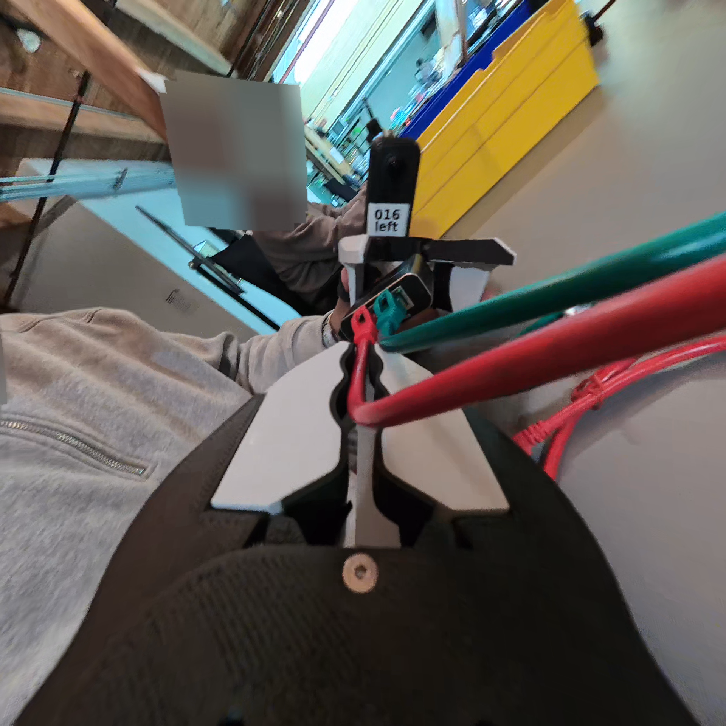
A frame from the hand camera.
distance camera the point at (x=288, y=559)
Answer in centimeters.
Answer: 5.2 cm from the camera.
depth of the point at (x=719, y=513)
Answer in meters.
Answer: Close to 0.097 m.
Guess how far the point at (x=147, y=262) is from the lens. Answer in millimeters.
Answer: It's about 3627 mm away.
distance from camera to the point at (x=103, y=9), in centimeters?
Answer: It's roughly 259.2 cm from the lens.
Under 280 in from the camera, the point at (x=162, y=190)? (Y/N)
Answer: Y
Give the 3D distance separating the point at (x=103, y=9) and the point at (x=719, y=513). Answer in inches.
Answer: Looks like 180.2 in.
